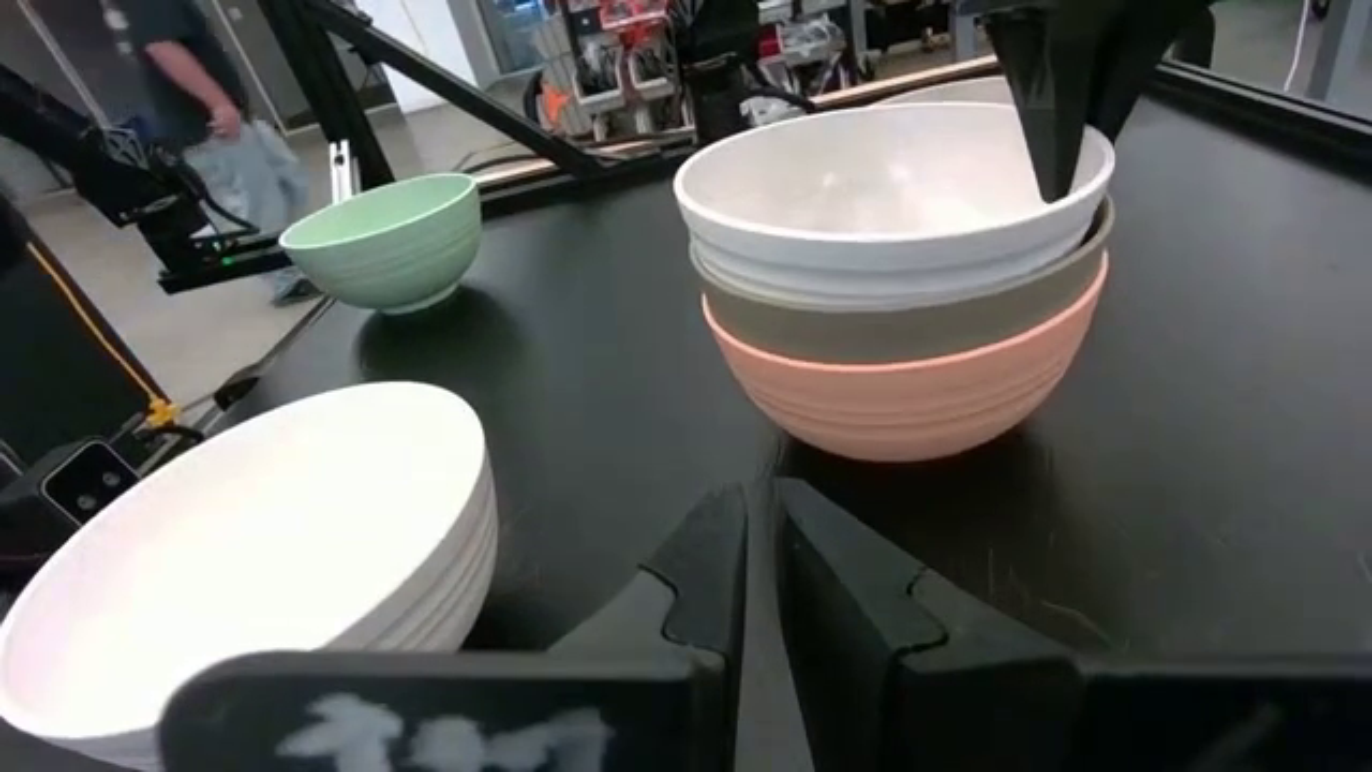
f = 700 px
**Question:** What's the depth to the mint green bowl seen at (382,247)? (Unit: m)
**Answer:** 0.474 m

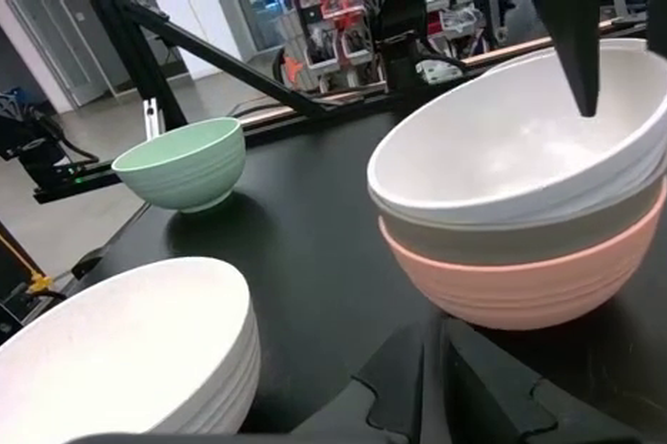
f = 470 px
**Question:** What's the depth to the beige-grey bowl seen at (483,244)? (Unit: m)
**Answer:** 0.188 m

